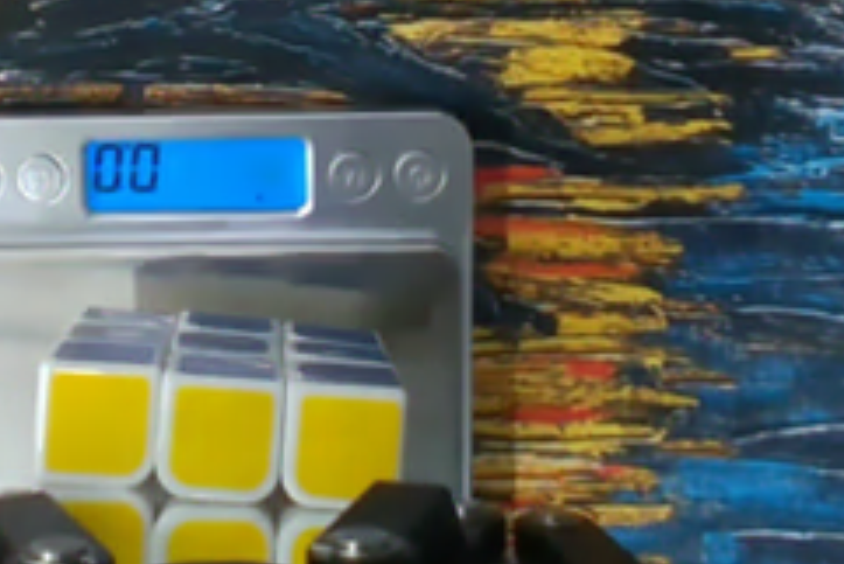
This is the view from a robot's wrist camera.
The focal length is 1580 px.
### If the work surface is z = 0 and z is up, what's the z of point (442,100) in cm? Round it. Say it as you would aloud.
zero centimetres

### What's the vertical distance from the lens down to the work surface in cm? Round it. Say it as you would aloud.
thirty centimetres

